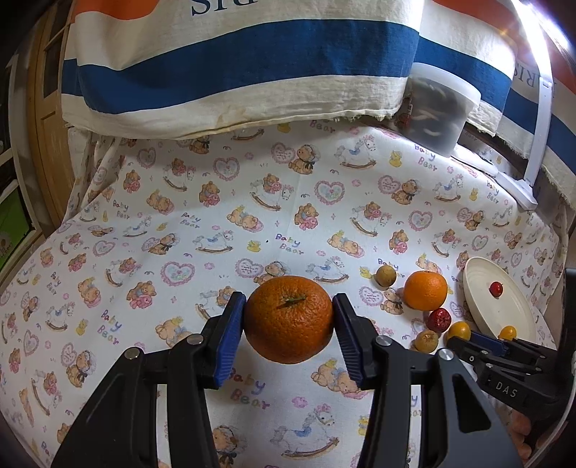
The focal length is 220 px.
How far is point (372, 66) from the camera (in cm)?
14.7
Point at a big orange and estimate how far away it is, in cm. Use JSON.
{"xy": [288, 311], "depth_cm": 9.9}
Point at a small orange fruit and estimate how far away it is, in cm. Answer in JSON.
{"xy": [424, 288], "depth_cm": 18.3}
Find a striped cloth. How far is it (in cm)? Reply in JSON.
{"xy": [212, 91], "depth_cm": 16.5}
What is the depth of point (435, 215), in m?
0.248
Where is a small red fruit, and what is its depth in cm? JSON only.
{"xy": [439, 319], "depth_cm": 17.5}
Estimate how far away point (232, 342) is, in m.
0.088
